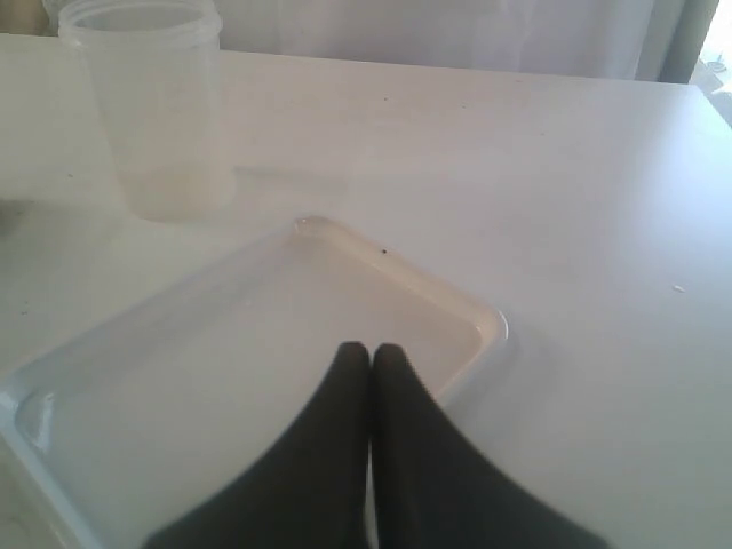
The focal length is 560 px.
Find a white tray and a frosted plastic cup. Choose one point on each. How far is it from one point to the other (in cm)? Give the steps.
White tray: at (141, 416), depth: about 28.9 cm
Frosted plastic cup: at (149, 52), depth: about 34.0 cm
Gap across the image: about 20.4 cm
Depth gap = 34.0 - 28.9 = 5.1 cm
Straight-line distance = sqrt(gap across the image^2 + depth gap^2) = sqrt(20.4^2 + 5.1^2) = 21.0 cm
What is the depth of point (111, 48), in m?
0.335
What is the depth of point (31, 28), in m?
0.778
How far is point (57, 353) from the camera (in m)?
0.319
